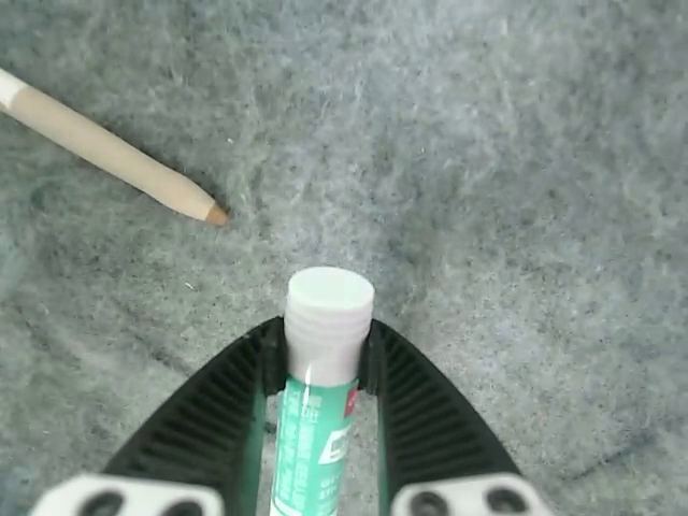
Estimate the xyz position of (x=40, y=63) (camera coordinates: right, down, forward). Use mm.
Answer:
(-100, -62, 155)

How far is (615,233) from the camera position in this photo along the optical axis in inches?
6.60

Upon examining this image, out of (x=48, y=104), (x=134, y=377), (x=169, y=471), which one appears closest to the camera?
(x=169, y=471)

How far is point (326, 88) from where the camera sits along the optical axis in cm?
15.6

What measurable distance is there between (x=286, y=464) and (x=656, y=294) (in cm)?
13.9

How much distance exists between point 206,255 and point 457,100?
3.92 inches

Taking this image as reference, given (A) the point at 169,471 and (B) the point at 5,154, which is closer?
(A) the point at 169,471

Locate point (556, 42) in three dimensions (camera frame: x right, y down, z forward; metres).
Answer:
(0.063, -0.068, 0.153)

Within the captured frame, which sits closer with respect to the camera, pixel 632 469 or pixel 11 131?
pixel 11 131

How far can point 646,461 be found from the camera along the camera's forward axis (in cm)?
19.1

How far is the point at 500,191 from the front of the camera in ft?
0.538

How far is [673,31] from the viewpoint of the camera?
0.152 metres

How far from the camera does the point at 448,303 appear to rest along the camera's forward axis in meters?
0.174

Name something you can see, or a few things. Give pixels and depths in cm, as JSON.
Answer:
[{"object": "green glue stick", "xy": [317, 399], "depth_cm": 12.3}]

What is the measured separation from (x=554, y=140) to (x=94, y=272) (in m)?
0.164

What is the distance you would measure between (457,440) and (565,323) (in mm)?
104

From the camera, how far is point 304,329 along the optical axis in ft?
0.395

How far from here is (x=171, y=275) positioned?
6.78 inches
